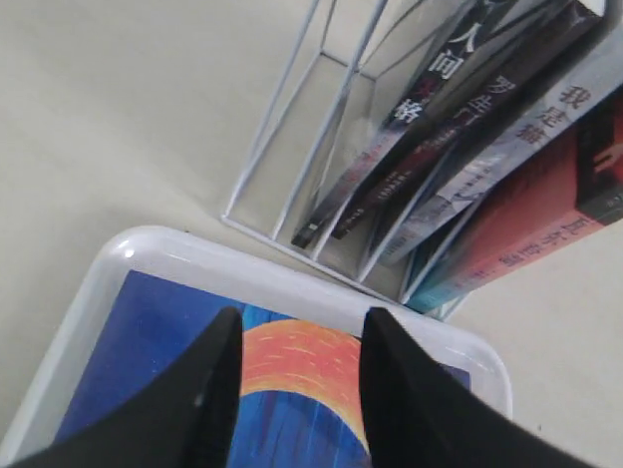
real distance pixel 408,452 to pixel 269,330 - 0.211 meters
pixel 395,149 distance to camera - 0.254 meters
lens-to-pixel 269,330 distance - 0.288 meters
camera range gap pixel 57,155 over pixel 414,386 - 0.227 meters
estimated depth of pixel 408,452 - 0.082 meters
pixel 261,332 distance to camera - 0.286 meters
